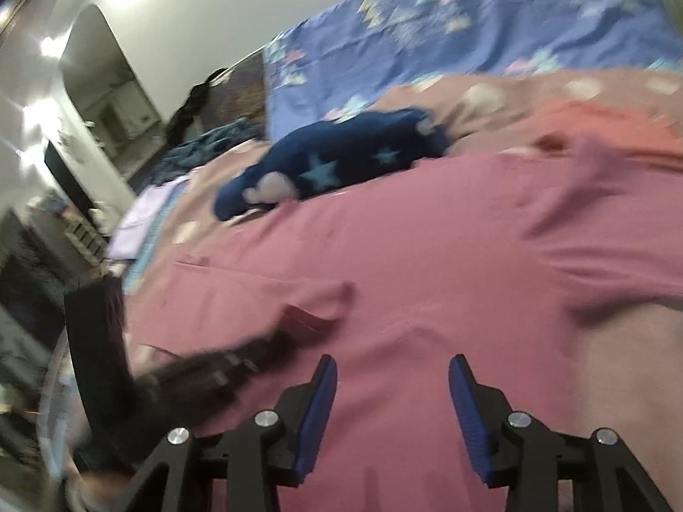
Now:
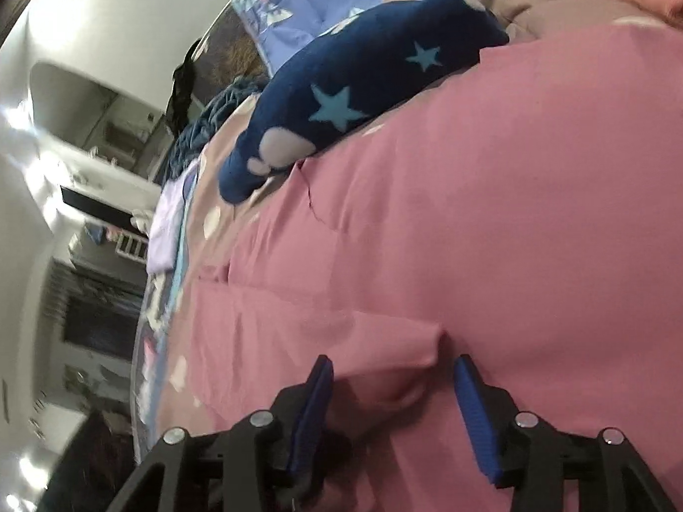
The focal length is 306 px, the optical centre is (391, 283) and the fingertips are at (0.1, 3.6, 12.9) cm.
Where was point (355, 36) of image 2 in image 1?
[348, 130]
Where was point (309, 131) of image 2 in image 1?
[299, 183]
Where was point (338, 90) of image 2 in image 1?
[327, 161]
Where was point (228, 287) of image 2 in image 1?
[208, 269]
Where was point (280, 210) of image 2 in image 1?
[266, 227]
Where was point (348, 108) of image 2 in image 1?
[329, 175]
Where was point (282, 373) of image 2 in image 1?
[243, 322]
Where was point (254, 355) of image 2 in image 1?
[221, 308]
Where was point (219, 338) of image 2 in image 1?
[187, 303]
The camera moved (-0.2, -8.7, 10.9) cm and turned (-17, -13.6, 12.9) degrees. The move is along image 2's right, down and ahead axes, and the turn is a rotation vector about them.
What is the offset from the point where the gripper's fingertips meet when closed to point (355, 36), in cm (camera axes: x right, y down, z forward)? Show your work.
Match in image 1: (348, 130)
Lens distortion: too large to triangulate
Depth ≈ 18.8 cm
Right of the camera ≈ -2.9 cm
Down from the camera ≈ -20.2 cm
Offset = (right, down, depth) - fingertips = (-2.9, -20.2, 18.8) - (0.1, 3.6, 12.9) = (-3.0, -23.8, 5.9) cm
Is that point where the fingertips would close? no
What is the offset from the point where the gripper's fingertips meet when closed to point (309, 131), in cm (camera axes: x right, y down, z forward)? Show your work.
Match in image 1: (299, 183)
Lens distortion: too large to triangulate
Depth ≈ 26.3 cm
Right of the camera ≈ -7.9 cm
Down from the camera ≈ -14.8 cm
Offset = (right, down, depth) - fingertips = (-7.9, -14.8, 26.3) - (0.1, 3.6, 12.9) = (-8.0, -18.4, 13.4) cm
Is that point where the fingertips would close? no
